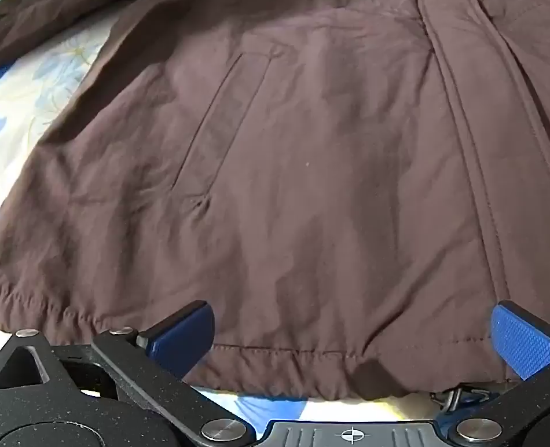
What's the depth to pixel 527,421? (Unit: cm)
Pixel 527,421 sits about 5.6 cm away.

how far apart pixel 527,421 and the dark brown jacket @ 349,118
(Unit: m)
That's roughly 0.225 m.

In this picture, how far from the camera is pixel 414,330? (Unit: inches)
The depth is 7.2 in.

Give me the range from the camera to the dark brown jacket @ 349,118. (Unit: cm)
The depth is 25.8 cm.

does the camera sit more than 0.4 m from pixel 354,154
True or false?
false

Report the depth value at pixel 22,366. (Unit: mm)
That's 84 mm.

